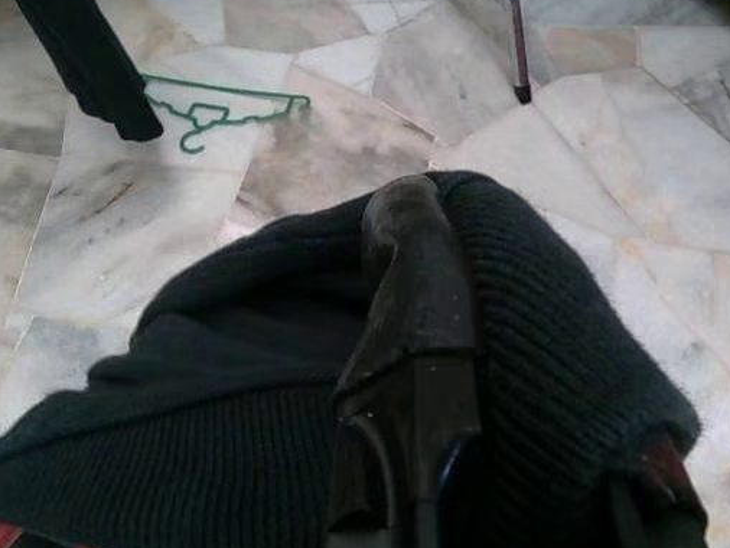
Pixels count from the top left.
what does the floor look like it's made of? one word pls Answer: Marble
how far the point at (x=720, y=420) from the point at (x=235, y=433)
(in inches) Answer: roughly 34.3 inches
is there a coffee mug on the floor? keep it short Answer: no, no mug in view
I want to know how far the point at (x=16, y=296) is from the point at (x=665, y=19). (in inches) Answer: Somewhere around 48.8 inches.
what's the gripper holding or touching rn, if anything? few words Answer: dark ribbed knit fabric
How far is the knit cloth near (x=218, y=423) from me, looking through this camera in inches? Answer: That's 3.7 inches.
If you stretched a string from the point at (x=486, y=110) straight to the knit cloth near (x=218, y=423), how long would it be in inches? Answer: Close to 39.0 inches.
